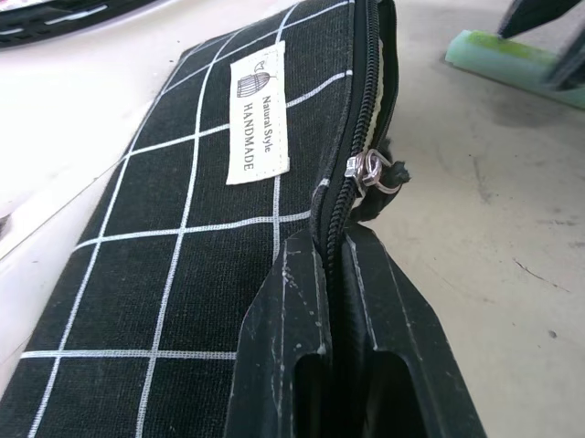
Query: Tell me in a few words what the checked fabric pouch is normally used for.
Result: Holding small items, such as pens.
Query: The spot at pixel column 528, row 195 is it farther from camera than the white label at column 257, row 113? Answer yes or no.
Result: Yes
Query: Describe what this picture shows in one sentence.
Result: A black gripper is at the zipper edge of a dark fabric pouch with a white grid pattern and a sewn-on tag, lying on a pale surface with a light green object nearby.
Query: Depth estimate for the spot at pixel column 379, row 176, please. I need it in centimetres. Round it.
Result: 9cm
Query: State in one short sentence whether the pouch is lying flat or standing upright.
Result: The pouch is lying flat on the surface.
